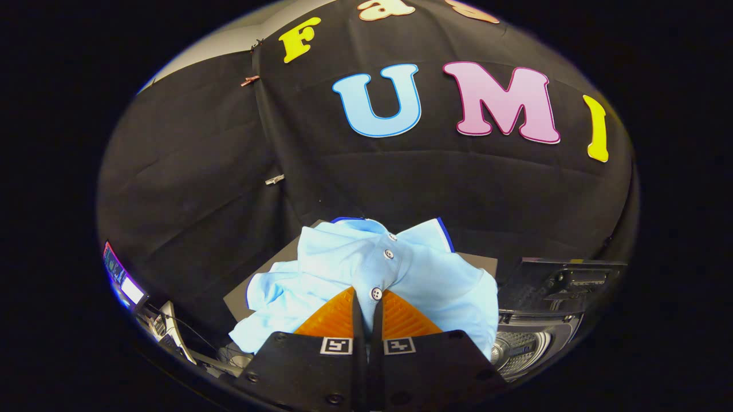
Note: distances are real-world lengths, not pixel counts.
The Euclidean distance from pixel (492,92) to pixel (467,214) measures 58.9 centimetres.
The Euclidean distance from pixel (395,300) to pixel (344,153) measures 81.0 centimetres.
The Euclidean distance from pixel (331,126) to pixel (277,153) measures 44.0 centimetres.
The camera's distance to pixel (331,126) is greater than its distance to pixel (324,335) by 67.7 centimetres.
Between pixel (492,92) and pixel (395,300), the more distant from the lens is pixel (492,92).
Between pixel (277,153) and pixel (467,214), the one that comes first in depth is pixel (467,214).
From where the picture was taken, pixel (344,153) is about 82.0 centimetres away.
